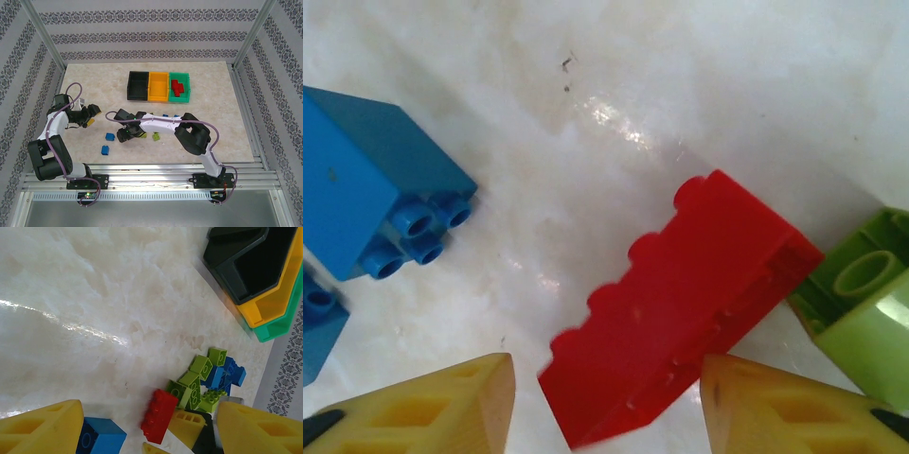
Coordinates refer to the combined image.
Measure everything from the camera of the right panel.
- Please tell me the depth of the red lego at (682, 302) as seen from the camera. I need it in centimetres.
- 7.1 centimetres
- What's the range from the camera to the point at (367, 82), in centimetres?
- 11.9 centimetres
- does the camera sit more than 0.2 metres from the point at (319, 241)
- no
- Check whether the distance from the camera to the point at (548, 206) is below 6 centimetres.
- no
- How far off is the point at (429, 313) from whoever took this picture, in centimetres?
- 12.7 centimetres
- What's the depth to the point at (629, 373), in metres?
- 0.075 metres
